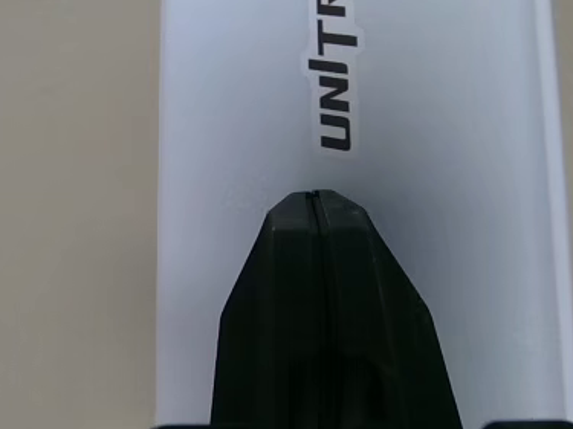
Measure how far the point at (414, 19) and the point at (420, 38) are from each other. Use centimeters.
0.5 cm
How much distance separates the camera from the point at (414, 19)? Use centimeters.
13.1 cm
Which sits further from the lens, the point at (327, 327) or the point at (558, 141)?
the point at (558, 141)
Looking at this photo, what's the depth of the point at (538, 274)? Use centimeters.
12.5 cm
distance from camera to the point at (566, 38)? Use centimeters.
13.8 cm
